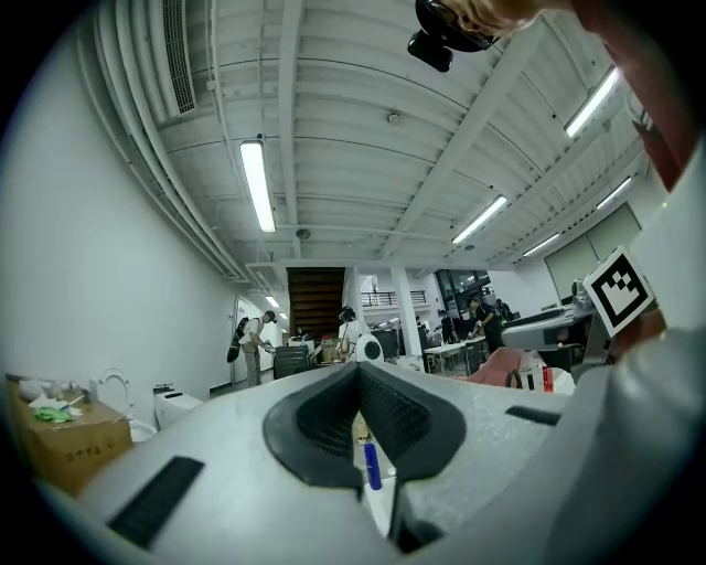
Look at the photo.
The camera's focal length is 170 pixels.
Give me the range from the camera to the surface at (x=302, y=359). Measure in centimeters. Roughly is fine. 259 centimeters
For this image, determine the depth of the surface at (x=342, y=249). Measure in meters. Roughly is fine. 3.38 meters
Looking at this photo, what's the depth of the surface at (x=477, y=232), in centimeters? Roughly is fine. 310 centimeters
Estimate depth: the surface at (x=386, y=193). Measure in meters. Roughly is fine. 2.14 meters
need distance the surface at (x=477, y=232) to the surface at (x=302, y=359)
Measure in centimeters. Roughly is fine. 432 centimeters
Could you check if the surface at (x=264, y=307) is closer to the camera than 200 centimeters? No
